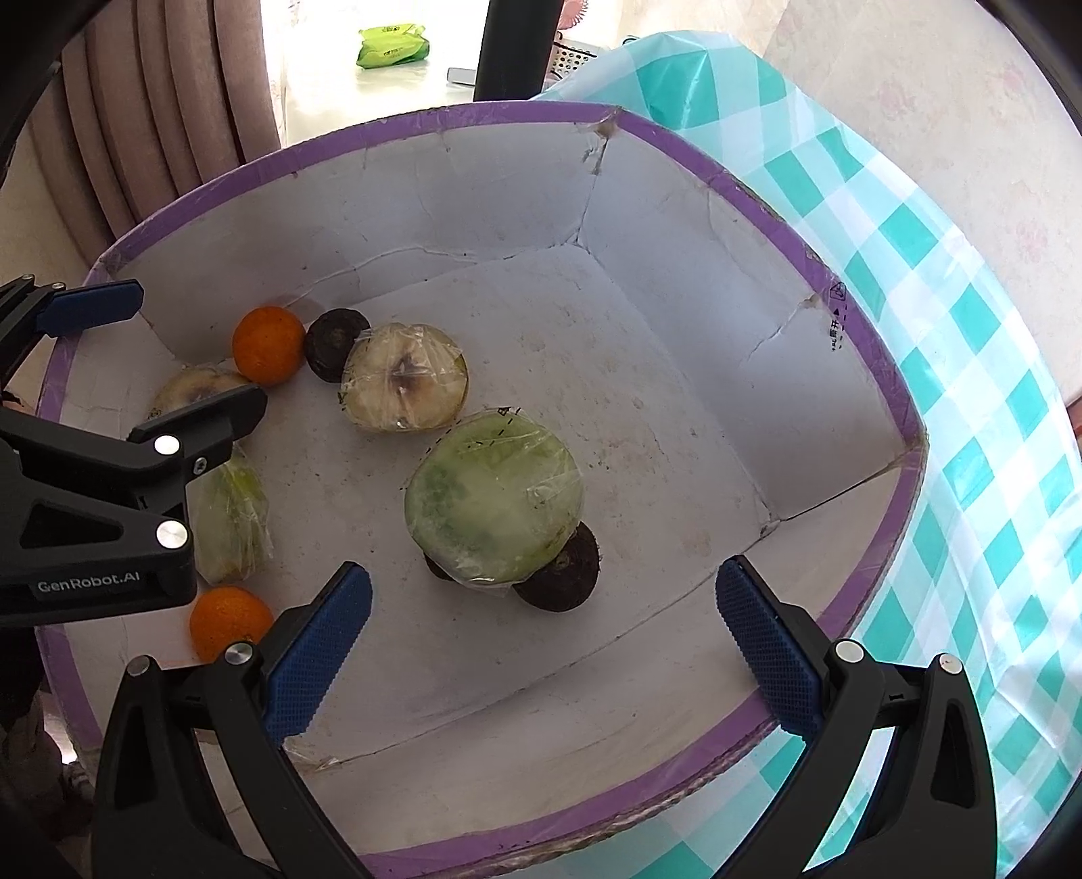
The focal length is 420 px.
Between the plastic-wrapped green fruit located at (494, 502) and the orange located at (268, 340), which is tinier in actual size? the orange
Can you tell me if the orange located at (268, 340) is right or left of the plastic-wrapped green fruit located at (494, 502) in this shot? left
Reply with right or left: which side of the purple-rimmed white cardboard box located at (614, 288) is the dark fruit located at (332, 334) on in the image? left
quick one: in the image, would the plastic-wrapped green fruit located at (494, 502) go down or up to get to the orange located at (268, 340)? up
Vertical direction only, in the image: which way is the dark fruit located at (332, 334) from the plastic-wrapped green fruit located at (494, 502), up or down? up
For the orange located at (268, 340) to reach the purple-rimmed white cardboard box located at (614, 288), which depth direction relative to the camera is needed: farther or closer? farther
